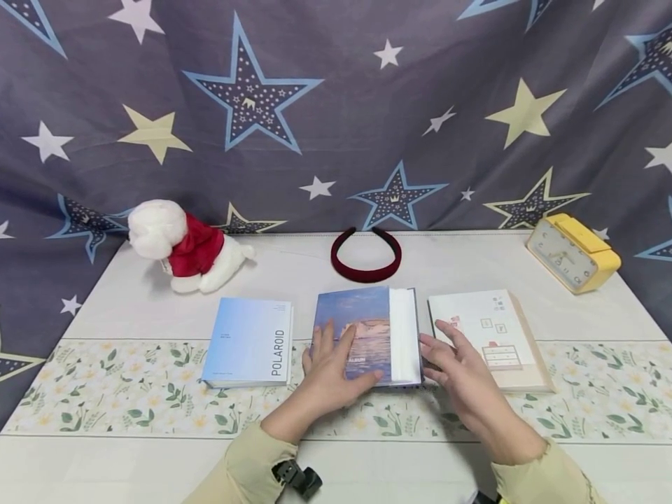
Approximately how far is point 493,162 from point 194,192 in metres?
0.549

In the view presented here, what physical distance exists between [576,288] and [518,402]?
26.7cm

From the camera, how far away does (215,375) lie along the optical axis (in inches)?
19.02

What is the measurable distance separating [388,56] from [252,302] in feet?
1.458

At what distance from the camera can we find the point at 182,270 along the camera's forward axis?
1.960 ft

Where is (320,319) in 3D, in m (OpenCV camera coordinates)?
(-0.026, 0.124, 0.562)

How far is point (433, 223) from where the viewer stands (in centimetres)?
72.2

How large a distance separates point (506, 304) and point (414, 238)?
0.232m

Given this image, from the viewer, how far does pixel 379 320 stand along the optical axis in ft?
1.720

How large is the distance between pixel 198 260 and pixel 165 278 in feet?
0.433

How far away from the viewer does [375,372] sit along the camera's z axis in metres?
0.458

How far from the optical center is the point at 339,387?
41.0cm

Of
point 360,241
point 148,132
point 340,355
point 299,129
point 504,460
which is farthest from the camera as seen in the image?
point 360,241

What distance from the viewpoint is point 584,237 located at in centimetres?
56.3

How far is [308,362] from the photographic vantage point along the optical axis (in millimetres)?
498

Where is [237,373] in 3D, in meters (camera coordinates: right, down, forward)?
(-0.141, 0.195, 0.488)

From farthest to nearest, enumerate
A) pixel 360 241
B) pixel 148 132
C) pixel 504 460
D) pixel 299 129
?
pixel 360 241 > pixel 148 132 > pixel 299 129 > pixel 504 460

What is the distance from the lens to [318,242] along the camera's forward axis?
0.728 m

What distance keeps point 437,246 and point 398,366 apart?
318 millimetres

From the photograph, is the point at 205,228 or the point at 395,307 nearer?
the point at 395,307

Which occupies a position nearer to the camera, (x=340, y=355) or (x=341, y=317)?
(x=340, y=355)

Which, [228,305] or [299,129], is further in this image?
[228,305]

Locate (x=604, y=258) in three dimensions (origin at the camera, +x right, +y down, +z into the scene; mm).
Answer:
(428, 12, 536)
